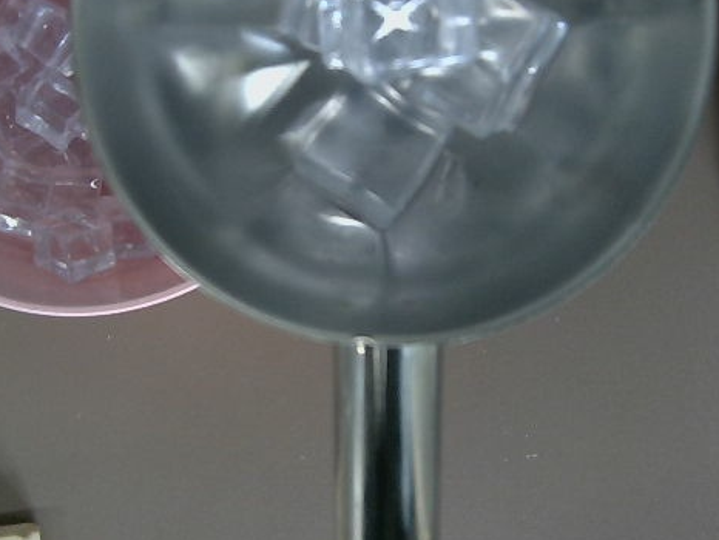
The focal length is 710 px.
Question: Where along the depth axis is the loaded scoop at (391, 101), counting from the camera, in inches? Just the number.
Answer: 4.9

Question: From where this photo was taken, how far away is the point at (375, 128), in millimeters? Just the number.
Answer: 124

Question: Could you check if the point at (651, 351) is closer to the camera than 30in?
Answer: yep

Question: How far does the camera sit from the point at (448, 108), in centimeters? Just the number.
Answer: 12.4

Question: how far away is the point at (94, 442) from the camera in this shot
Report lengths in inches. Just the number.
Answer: 13.0

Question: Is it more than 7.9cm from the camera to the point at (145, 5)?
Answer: yep

